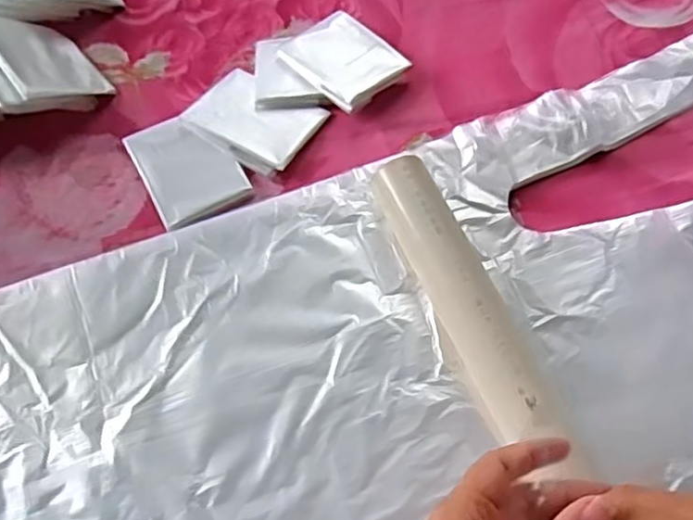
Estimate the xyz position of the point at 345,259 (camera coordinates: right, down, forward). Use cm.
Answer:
(0.2, 0.0, 42.7)

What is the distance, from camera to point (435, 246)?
384 millimetres

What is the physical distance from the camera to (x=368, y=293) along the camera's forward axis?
41.4cm

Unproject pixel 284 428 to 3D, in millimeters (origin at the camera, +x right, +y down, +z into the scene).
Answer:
(-34, 102, 387)

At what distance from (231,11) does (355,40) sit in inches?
4.40

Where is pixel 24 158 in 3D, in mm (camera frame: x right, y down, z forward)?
(-221, -69, 498)

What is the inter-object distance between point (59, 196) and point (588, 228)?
1.198 feet

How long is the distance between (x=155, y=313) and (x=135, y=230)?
0.221 ft

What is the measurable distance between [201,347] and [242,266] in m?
0.058

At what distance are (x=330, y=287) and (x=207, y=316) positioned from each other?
79mm

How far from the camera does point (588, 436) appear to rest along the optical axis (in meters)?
0.354

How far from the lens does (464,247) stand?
0.381 m

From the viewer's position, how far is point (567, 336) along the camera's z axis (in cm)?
37.9

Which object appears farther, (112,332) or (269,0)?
(269,0)

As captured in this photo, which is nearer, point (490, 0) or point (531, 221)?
point (531, 221)

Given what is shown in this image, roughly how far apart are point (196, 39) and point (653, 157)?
360mm

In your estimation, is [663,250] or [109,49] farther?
[109,49]

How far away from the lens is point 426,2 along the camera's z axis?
1.691ft

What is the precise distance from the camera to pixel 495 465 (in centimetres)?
28.1

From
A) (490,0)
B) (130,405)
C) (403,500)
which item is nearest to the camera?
(403,500)

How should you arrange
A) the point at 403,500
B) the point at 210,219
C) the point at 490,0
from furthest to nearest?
the point at 490,0
the point at 210,219
the point at 403,500

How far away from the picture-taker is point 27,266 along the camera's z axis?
46.2 cm

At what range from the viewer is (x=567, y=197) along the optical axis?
1.398ft
